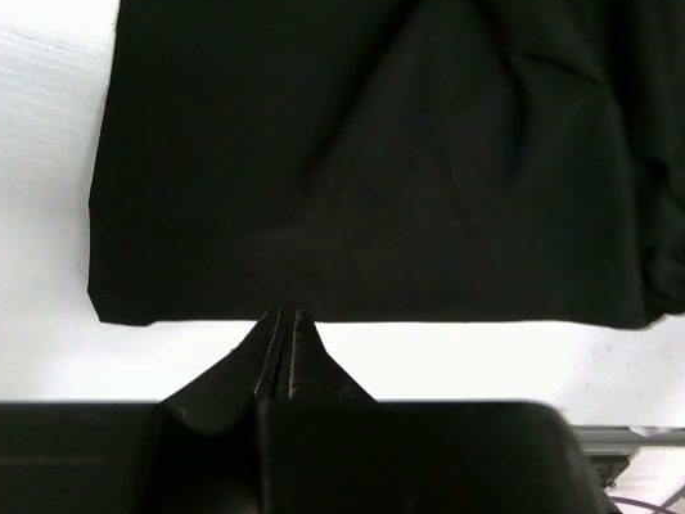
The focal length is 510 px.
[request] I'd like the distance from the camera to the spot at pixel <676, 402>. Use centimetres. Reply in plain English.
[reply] The depth is 60.1 centimetres.
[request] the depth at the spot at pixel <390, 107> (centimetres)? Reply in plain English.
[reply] Maybe 25.4 centimetres.
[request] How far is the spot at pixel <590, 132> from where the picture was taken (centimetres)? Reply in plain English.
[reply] Close to 29.4 centimetres.
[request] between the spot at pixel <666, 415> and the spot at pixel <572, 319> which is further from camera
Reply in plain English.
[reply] The spot at pixel <666, 415>, I'd say.
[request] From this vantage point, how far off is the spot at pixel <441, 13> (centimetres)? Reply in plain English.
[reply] Approximately 23.6 centimetres.
